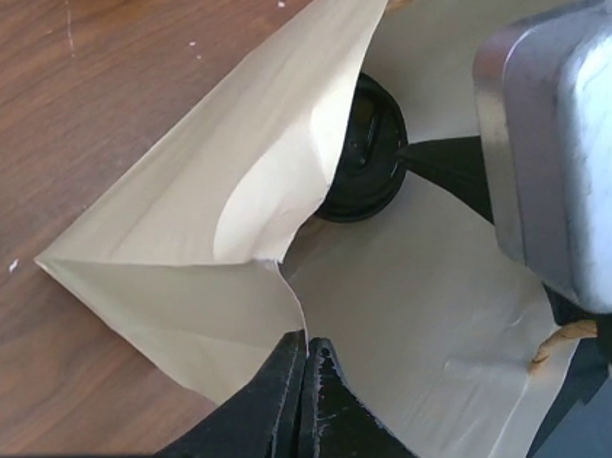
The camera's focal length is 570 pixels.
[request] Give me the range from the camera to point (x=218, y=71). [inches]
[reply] About 17.0 in.
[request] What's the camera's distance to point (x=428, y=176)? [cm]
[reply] About 22.4 cm.
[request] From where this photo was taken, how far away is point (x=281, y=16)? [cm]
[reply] About 45.8 cm.
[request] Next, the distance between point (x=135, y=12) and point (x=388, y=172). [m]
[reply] About 0.225 m.
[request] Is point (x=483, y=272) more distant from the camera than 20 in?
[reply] No.
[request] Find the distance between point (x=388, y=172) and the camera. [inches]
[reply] About 13.2 in.
